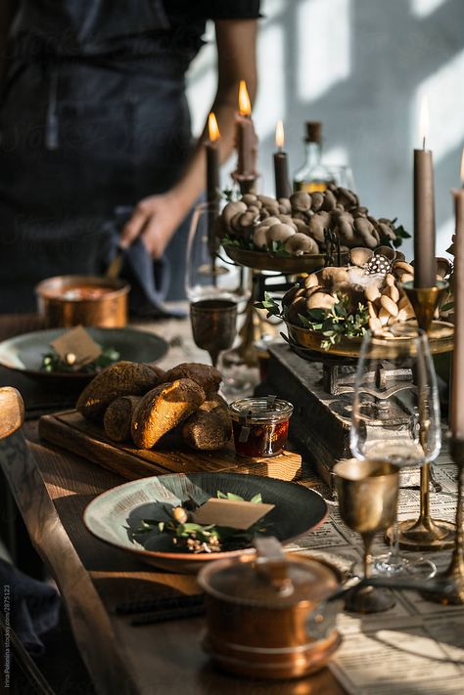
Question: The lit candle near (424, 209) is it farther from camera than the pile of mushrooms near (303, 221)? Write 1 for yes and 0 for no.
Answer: 0

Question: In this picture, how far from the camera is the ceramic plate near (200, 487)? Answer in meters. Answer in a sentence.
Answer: The estimated depth of the ceramic plate near (200, 487) from the camera is 1.677m.

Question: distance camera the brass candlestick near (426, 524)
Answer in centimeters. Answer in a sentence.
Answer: From the lens, the brass candlestick near (426, 524) is about 162.5cm away.

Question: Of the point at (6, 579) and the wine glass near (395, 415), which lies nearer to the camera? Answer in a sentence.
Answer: Comparing the point at (6, 579) and the wine glass near (395, 415), the smaller distance from the camera belongs to the wine glass near (395, 415).

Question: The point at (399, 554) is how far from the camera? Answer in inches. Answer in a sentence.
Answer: From the viewpoint of this photo, the point at (399, 554) is 62.1in away.

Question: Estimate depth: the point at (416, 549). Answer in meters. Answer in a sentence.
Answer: From where the picture was taken, the point at (416, 549) is about 1.598m away.

